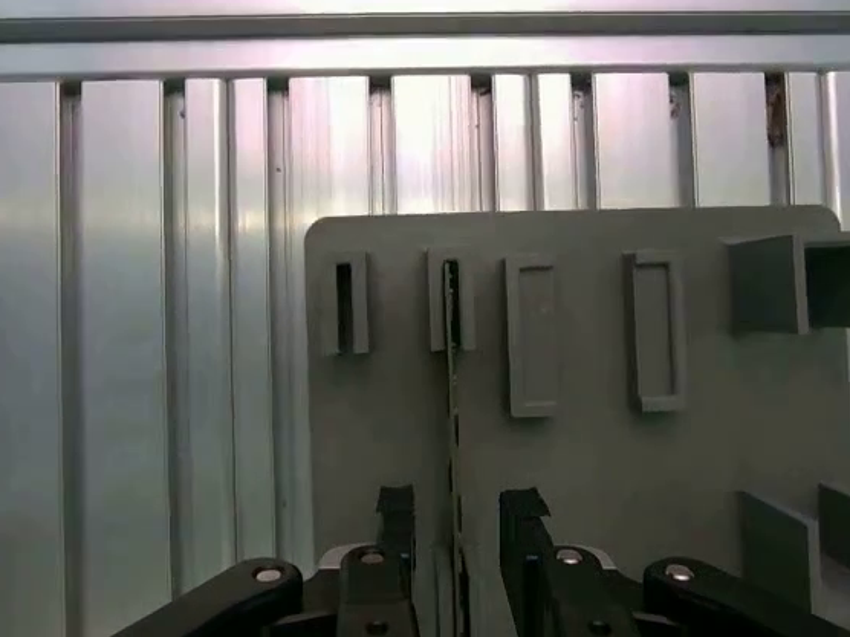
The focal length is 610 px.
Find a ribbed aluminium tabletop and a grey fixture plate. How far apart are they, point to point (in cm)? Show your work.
Ribbed aluminium tabletop: at (116, 362), depth ≈ 23.0 cm
Grey fixture plate: at (592, 439), depth ≈ 22.6 cm
Gap in the image plane ≈ 18.2 cm
Depth gap = 23.0 - 22.6 = 0.4 cm
Straight-line distance = √(gap in the image plane² + depth gap²) = √(18.2² + 0.4²) = 18.2 cm
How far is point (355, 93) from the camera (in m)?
0.24
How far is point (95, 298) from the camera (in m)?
0.23
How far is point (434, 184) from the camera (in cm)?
23.6
